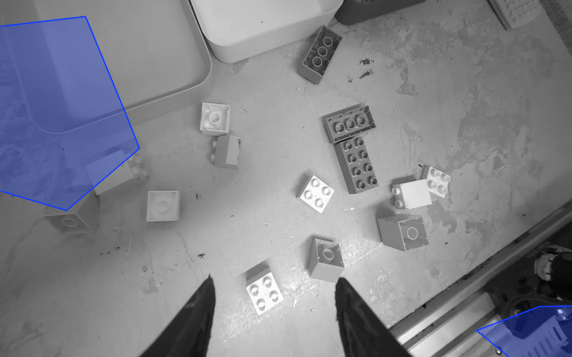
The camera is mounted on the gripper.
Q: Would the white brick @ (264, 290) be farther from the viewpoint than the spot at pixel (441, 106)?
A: No
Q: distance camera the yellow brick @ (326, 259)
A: ~22.9 centimeters
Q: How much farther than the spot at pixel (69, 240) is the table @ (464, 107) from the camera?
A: ~7.8 centimeters
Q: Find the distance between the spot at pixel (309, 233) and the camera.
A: ~25.3 centimeters
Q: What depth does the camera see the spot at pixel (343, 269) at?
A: ~22.2 centimeters
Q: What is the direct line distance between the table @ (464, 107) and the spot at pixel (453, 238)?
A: ~18.3 centimeters
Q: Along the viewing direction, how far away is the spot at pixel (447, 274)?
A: ~26.6 centimeters
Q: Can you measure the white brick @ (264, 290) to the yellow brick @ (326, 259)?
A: ~7.6 centimeters
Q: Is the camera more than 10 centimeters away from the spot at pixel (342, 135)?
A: Yes
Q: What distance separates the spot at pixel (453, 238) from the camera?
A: ~27.3 centimeters
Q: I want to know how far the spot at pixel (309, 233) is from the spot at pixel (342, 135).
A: ~12.8 centimeters
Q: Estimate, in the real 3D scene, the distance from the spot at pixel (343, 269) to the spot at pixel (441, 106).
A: ~26.9 centimeters
